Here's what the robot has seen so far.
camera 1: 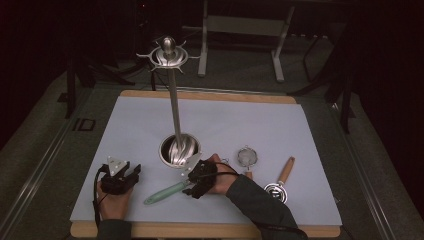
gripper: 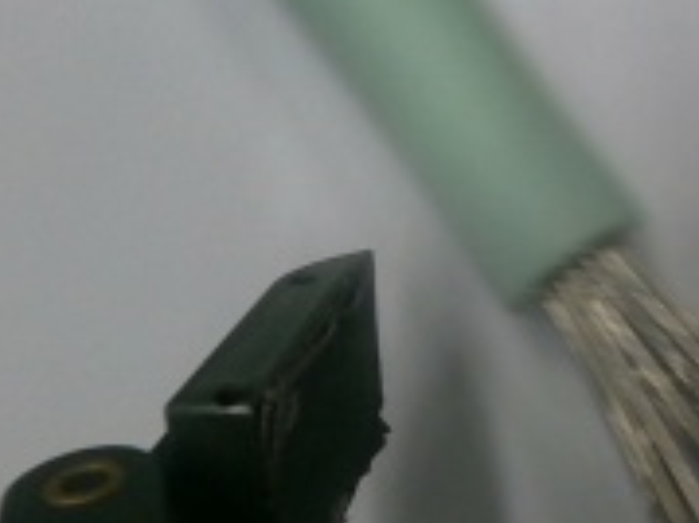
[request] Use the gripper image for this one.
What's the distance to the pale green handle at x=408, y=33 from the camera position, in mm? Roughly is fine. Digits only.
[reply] 129
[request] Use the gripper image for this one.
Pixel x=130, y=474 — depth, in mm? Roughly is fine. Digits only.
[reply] 71
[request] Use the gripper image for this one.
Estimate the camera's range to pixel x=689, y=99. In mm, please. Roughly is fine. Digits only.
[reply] 127
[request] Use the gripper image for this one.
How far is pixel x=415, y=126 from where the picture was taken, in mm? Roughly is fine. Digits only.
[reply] 128
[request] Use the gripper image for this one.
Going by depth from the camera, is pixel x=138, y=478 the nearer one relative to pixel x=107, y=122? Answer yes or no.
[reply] yes
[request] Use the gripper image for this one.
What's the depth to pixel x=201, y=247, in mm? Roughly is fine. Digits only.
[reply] 133
